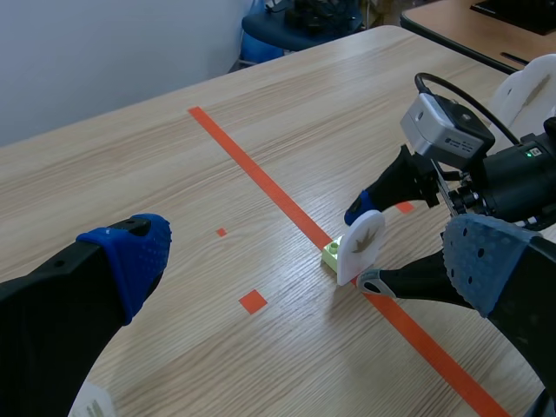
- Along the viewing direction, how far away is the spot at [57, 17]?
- Somewhere near 35.0in.
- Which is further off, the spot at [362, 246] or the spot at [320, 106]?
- It would be the spot at [320, 106].
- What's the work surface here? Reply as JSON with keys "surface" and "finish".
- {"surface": "table", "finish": "light wood grain"}
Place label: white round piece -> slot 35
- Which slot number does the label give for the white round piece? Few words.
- slot 35
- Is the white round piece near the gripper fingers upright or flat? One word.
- upright
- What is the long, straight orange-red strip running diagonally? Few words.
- a strip of colored tape
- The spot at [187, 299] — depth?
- I'd say 12.8in.
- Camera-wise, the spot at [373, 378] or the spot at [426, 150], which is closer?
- The spot at [426, 150] is nearer the lens.
